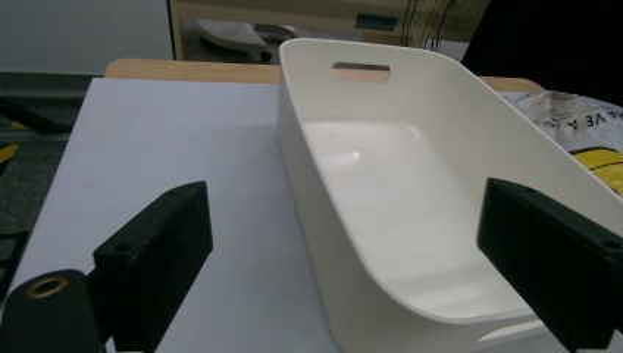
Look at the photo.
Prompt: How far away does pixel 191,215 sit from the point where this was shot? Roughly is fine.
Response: From the lens, pixel 191,215 is about 8 centimetres away.

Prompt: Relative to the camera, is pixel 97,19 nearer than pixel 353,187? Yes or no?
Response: No.

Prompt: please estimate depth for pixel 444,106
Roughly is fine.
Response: Relative to the camera, pixel 444,106 sits at a depth of 36 centimetres.

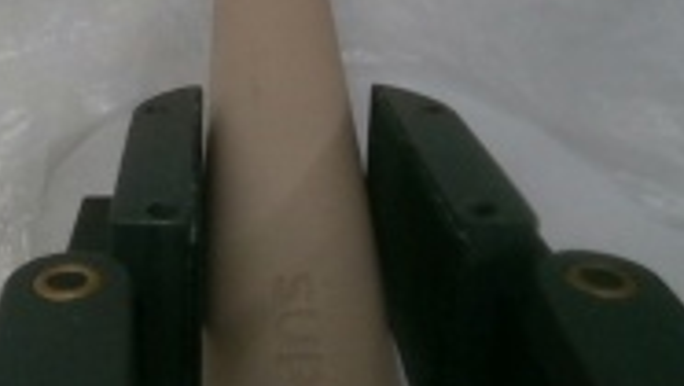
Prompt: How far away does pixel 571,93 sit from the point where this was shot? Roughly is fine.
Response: From the lens, pixel 571,93 is about 15 centimetres away.

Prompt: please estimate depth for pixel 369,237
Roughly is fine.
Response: Relative to the camera, pixel 369,237 sits at a depth of 9 centimetres.

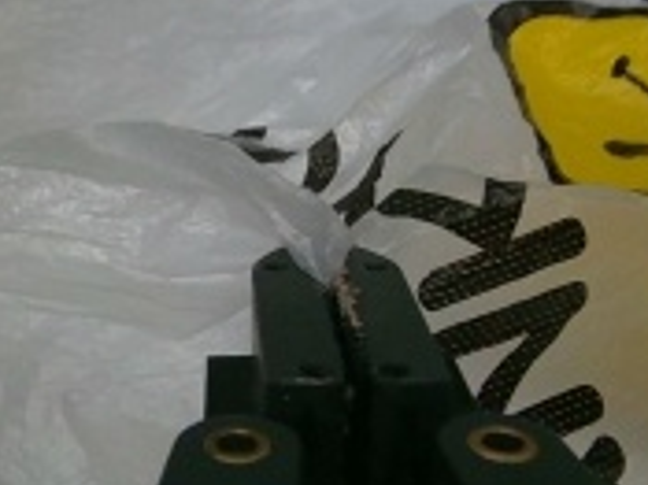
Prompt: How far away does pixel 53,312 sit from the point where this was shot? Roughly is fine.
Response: From the lens, pixel 53,312 is about 17 centimetres away.

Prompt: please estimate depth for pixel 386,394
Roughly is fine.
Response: Relative to the camera, pixel 386,394 sits at a depth of 7 centimetres.

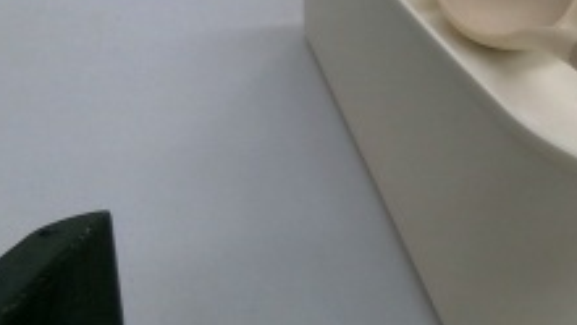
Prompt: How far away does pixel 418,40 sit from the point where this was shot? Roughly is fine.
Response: From the lens, pixel 418,40 is about 17 centimetres away.

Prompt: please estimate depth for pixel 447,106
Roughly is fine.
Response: Relative to the camera, pixel 447,106 sits at a depth of 16 centimetres.

